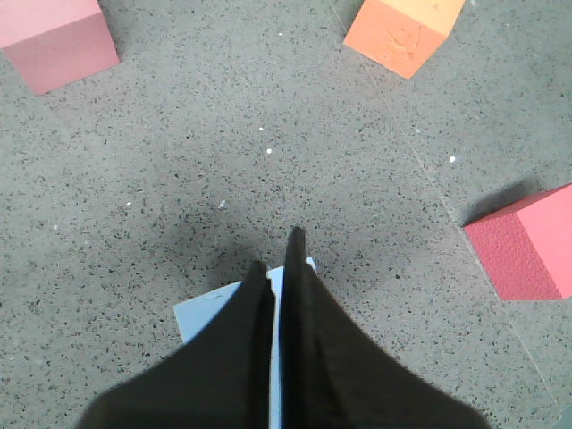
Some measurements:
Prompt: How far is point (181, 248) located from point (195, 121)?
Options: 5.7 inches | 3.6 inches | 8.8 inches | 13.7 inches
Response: 3.6 inches

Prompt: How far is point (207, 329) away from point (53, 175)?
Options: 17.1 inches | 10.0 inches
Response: 10.0 inches

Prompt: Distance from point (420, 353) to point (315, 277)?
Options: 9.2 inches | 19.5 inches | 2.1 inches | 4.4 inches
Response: 9.2 inches

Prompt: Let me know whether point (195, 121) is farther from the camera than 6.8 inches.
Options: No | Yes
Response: Yes

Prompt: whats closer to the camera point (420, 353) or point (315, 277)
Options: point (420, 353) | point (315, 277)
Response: point (315, 277)

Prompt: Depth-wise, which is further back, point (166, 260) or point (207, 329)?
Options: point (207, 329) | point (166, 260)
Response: point (166, 260)

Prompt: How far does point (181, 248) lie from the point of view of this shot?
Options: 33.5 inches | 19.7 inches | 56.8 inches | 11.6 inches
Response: 11.6 inches

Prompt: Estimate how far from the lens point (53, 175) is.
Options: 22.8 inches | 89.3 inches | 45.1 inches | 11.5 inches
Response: 11.5 inches

